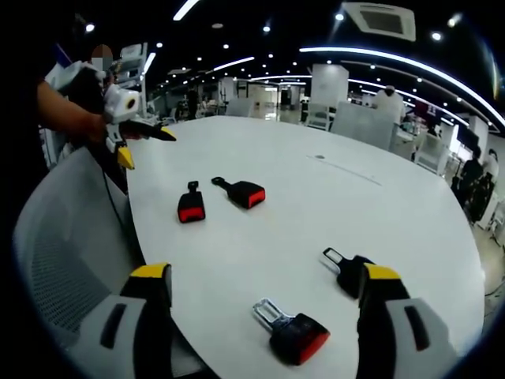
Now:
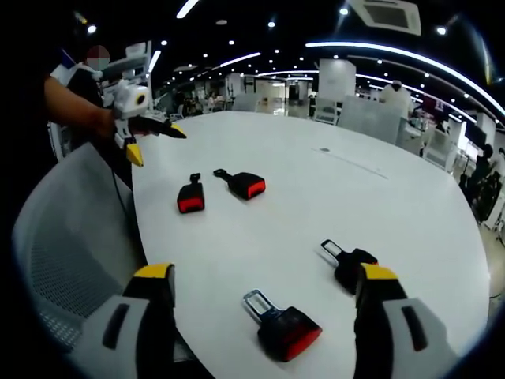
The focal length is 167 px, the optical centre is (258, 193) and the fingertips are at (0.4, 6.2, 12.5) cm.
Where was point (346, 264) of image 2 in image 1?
[348, 270]
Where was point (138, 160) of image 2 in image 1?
[129, 164]
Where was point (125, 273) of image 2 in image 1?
[122, 280]
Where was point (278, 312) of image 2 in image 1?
[288, 319]
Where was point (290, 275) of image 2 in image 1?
[295, 283]
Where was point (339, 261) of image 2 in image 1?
[341, 268]
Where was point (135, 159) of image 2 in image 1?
[126, 162]
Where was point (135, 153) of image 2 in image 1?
[126, 157]
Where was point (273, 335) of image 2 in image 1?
[284, 341]
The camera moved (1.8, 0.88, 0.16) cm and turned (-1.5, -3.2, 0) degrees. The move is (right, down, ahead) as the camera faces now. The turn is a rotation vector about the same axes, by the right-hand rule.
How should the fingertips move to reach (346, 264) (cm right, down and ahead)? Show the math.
In image 1: (348, 270)
Lens distortion: too large to triangulate
Depth ≈ 17.1 cm
Right of the camera ≈ 10.9 cm
Down from the camera ≈ 8.6 cm
Offset = (right, down, depth) - fingertips = (10.9, 8.6, 17.1) - (0.4, 6.2, 12.5) = (10.5, 2.4, 4.6) cm
Would closing now pinch that exact spot? no
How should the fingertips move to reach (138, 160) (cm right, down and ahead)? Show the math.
In image 1: (129, 164)
Lens distortion: too large to triangulate
Depth ≈ 22.1 cm
Right of the camera ≈ -19.9 cm
Down from the camera ≈ -5.5 cm
Offset = (right, down, depth) - fingertips = (-19.9, -5.5, 22.1) - (0.4, 6.2, 12.5) = (-20.3, -11.7, 9.6) cm
Would closing now pinch that exact spot? no
